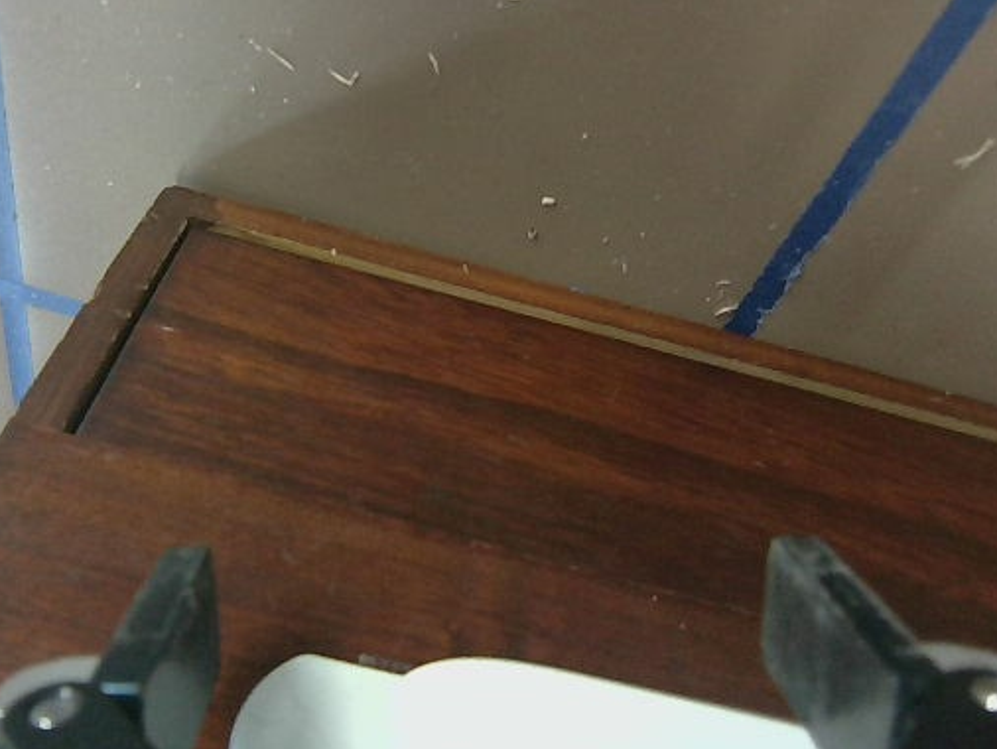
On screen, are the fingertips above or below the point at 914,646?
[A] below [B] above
B
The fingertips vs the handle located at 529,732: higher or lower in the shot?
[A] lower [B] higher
B
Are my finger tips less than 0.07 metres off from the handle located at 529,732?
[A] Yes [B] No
A
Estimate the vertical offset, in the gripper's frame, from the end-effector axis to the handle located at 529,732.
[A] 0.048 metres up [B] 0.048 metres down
B
